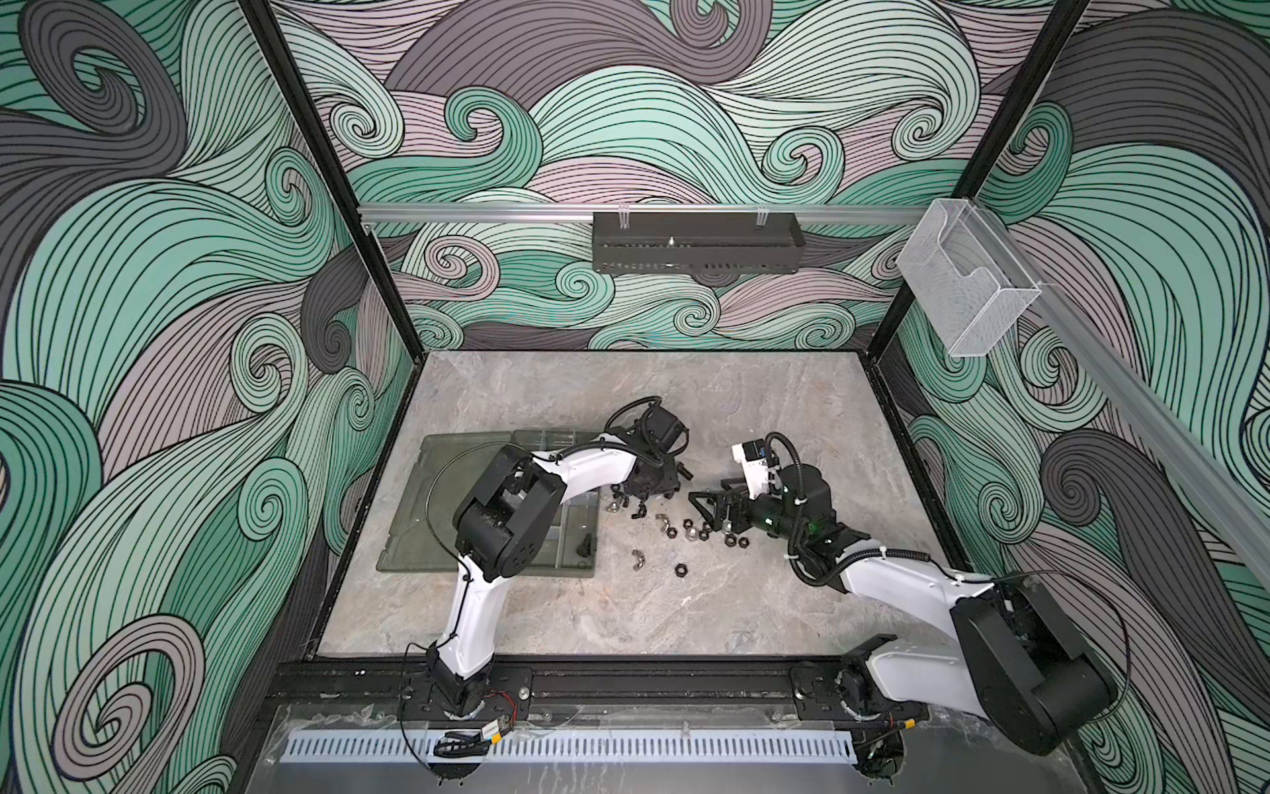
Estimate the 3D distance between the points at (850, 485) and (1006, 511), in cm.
25.4
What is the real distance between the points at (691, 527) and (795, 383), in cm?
47.7
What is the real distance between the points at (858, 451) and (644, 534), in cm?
50.7
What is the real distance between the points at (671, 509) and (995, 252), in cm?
74.6
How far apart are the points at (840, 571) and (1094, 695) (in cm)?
23.8
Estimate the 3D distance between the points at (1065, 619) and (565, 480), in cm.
50.2
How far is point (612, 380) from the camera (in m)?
1.181
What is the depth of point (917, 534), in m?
0.924
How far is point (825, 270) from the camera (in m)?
1.098
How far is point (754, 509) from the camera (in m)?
0.764
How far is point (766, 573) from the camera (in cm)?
87.7
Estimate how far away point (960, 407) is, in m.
0.972
